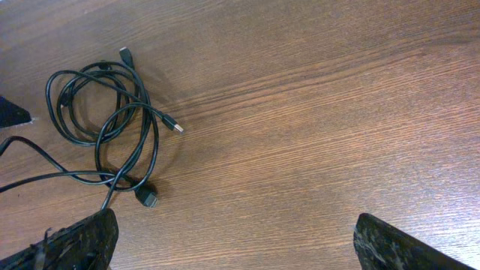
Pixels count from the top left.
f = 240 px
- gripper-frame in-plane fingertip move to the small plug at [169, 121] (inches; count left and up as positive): [4, -2]
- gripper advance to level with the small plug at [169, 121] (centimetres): 23
